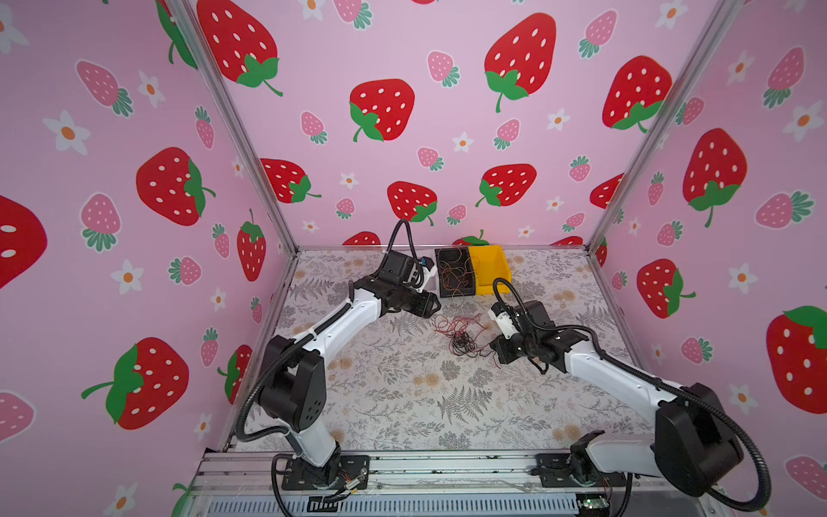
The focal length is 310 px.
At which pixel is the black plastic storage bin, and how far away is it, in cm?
(464, 269), 109.8 cm
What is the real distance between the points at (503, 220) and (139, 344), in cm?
107.0
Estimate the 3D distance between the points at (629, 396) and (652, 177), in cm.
75.7
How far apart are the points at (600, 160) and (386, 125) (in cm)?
68.1
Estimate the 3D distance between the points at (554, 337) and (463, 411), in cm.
35.9
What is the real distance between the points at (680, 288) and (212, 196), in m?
1.254
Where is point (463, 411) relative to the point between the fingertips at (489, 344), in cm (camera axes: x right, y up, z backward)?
-7.7, -17.4, 2.5
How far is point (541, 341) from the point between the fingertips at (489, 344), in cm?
22.0
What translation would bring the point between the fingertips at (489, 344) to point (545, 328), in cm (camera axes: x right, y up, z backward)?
8.1, 7.7, 19.6
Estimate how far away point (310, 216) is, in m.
1.155
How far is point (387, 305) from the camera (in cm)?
64.6
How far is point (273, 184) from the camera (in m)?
1.050
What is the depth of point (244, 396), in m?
0.913
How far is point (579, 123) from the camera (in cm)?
91.3
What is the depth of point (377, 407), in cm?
85.6
